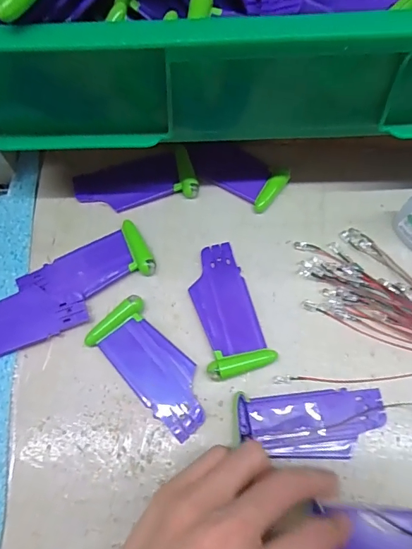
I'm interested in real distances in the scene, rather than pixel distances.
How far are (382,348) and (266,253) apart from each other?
0.098m

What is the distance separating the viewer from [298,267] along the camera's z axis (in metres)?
0.290

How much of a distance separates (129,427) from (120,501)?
0.040 m

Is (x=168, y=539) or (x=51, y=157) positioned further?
(x=51, y=157)

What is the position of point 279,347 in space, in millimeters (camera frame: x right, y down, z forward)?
(48, 48, 272)

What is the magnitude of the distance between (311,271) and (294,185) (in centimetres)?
7.4

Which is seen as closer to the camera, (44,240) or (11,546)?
(11,546)

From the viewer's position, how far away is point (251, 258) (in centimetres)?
29.5

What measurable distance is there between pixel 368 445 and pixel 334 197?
17.2 centimetres

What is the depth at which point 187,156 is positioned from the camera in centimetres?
31.9

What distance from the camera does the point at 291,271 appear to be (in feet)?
0.951

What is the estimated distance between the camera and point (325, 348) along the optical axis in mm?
271

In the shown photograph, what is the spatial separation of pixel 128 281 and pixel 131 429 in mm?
97

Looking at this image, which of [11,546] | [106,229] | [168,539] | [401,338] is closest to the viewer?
[168,539]

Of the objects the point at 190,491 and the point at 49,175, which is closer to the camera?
the point at 190,491

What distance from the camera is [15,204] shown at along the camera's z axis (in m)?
0.314

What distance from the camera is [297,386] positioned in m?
0.262

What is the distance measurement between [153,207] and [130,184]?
2.6 centimetres

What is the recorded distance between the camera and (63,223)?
1.018 ft

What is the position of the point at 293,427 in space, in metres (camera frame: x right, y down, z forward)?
(0.052, 0.092, 0.249)

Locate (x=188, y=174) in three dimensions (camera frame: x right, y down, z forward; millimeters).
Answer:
(-14, -75, 313)

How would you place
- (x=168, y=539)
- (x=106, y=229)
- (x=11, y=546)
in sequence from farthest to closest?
(x=106, y=229), (x=11, y=546), (x=168, y=539)

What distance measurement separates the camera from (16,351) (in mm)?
270
